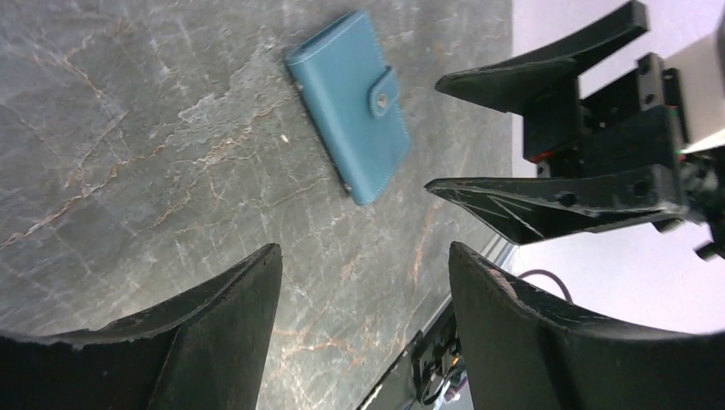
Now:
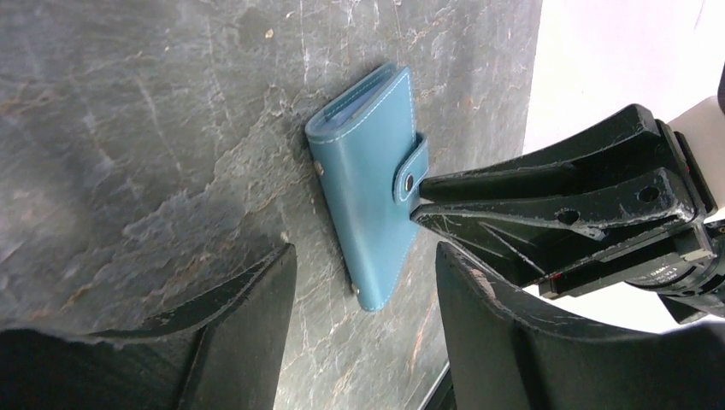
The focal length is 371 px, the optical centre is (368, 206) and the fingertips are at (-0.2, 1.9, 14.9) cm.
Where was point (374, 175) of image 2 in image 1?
[347, 95]
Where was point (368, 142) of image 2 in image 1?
[338, 65]
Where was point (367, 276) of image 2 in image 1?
[357, 180]
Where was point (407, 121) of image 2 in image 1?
[371, 54]
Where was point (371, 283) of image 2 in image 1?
[361, 185]
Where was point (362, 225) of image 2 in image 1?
[346, 138]
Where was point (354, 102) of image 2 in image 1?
[325, 38]
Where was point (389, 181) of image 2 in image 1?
[363, 101]
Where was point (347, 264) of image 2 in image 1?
[339, 169]
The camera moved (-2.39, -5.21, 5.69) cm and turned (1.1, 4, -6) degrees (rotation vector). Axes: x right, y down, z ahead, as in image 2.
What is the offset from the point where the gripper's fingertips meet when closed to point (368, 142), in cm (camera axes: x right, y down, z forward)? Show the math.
In image 1: (338, 65)
Lens distortion: small
Corrected for the turn = (338, 65) rotated by (-1.1, -4, 6) degrees = (327, 68)
Shift in y = 68 - 142 = -74 px
Pixels from centre = 68 - 206 = -138 px
Depth = (focal length * move down - pixels from centre * move ahead) / shift = (371 * (-5.21) - (-138) * 5.69) / (-74) = (-1932.91 - (-785.22)) / (-74) = -1147.69 / (-74) = 15.5 cm
Right of the camera = (x - centre x) * depth / focal length = (368 - 368) * 15.5 / 371 = 0.0 cm
Down from the camera = (y - centre y) * depth / focal length = (142 - 206) * 15.5 / 371 = -2.7 cm
From the fingertips = (right, down, depth) - fingertips = (0.0, -2.7, 15.5) - (-0.2, 1.9, 14.9) = (0.2, -4.6, 0.6) cm
If I closed now, would that point be between the fingertips? no
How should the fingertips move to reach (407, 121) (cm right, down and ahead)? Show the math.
In image 1: (371, 54)
Lens distortion: small
Corrected for the turn = (371, 54) rotated by (-1.1, -4, 6) degrees = (361, 62)
Shift in y = 62 - 121 = -59 px
Pixels from centre = 62 - 206 = -144 px
Depth = (focal length * move down - pixels from centre * move ahead) / shift = (371 * (-5.21) - (-144) * 5.69) / (-59) = (-1932.91 - (-819.36)) / (-59) = -1113.55 / (-59) = 18.9 cm
Right of the camera = (x - centre x) * depth / focal length = (407 - 368) * 18.9 / 371 = 2.0 cm
Down from the camera = (y - centre y) * depth / focal length = (121 - 206) * 18.9 / 371 = -4.3 cm
From the fingertips = (right, down, depth) - fingertips = (2.0, -4.3, 18.9) - (-0.2, 1.9, 14.9) = (2.2, -6.2, 4.0) cm
If I closed now, would that point be between the fingertips? no
